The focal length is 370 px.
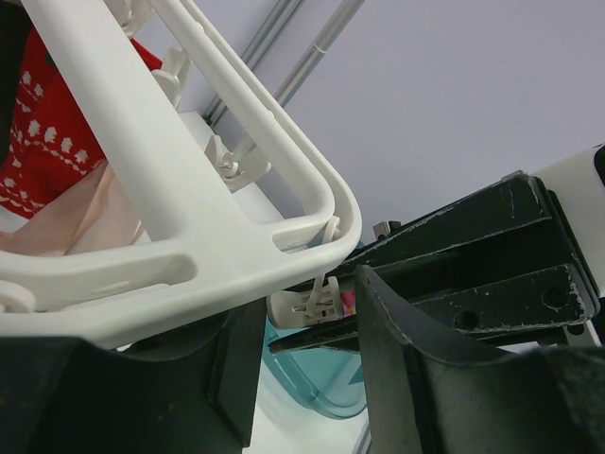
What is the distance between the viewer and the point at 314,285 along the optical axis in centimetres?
15.6

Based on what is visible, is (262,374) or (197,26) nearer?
(197,26)

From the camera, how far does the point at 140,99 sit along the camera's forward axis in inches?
4.61

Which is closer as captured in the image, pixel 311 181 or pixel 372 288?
pixel 372 288

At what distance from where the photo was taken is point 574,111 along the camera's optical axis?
1.860 ft

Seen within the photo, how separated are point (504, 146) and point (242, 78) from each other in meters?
0.594

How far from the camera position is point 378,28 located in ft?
2.154

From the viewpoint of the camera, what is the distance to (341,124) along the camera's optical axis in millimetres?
749

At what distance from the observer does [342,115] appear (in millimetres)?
743

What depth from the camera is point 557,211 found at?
6.00 inches

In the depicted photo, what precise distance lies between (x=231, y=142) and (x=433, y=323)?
844 millimetres

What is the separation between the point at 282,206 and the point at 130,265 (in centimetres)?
77.5

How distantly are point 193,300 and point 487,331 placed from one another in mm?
119

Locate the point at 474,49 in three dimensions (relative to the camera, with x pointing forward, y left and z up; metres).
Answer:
(0.604, -0.275, 0.294)

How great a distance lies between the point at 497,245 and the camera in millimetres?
160

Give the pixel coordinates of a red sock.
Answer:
(43, 124)

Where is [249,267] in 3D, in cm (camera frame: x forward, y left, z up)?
(9.6, 1.5, -1.0)

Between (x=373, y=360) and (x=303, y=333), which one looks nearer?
(x=373, y=360)
